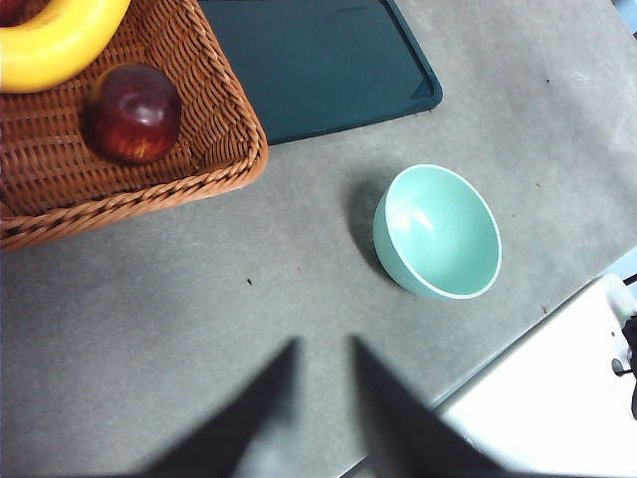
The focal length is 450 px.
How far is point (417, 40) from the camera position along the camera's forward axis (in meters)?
0.542

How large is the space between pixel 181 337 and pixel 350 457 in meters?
0.151

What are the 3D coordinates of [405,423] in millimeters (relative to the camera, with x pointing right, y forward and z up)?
(14, 78, -32)

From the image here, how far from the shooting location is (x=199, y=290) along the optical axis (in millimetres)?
324

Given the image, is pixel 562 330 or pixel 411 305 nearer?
pixel 411 305

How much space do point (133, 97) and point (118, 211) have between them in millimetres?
73

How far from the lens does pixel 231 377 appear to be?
1.027 feet

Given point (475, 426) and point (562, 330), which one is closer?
point (475, 426)

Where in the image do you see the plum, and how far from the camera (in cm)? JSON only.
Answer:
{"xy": [134, 112], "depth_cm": 27.6}

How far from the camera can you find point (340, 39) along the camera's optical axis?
47.9 centimetres

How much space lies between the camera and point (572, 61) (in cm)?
70.2

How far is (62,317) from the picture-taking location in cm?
28.0

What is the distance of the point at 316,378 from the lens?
1.117ft

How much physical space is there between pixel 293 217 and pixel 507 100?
36.7 centimetres

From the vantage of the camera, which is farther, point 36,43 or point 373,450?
point 36,43

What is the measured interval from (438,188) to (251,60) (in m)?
0.209

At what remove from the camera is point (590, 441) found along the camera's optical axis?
0.445m

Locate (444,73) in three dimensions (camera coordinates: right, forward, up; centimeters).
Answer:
(14.2, 54.4, 20.0)
